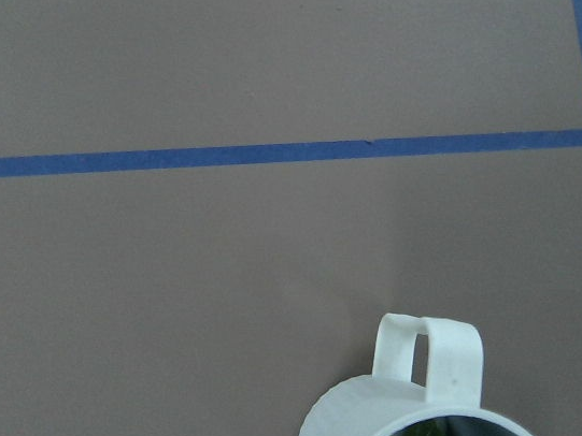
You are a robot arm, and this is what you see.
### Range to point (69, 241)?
0.246 m

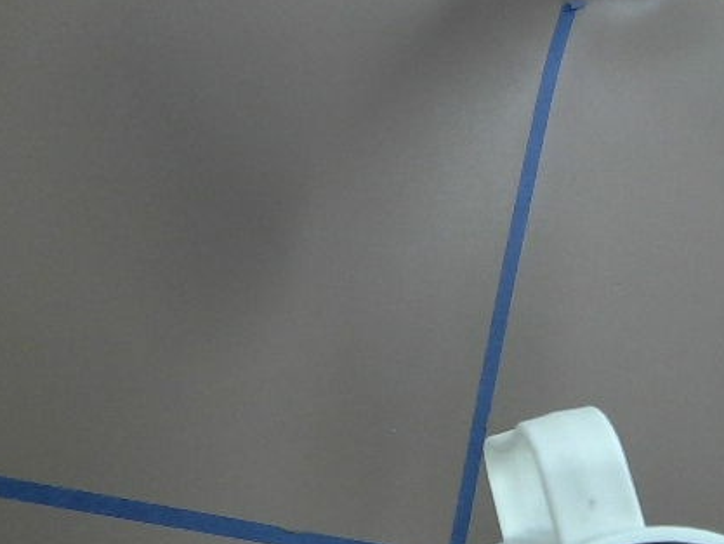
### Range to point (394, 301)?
0.460 m

